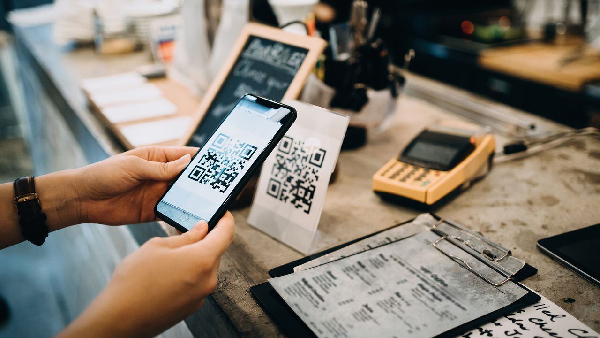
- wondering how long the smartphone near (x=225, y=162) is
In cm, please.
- 15.8 cm
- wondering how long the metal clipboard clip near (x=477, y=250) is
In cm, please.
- 9.4 cm
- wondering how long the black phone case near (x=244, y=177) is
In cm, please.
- 15.6 cm
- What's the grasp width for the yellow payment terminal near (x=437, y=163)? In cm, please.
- 7.9 cm
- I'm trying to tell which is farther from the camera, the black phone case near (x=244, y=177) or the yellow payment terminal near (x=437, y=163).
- the yellow payment terminal
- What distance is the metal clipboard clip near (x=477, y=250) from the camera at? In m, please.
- 0.520 m
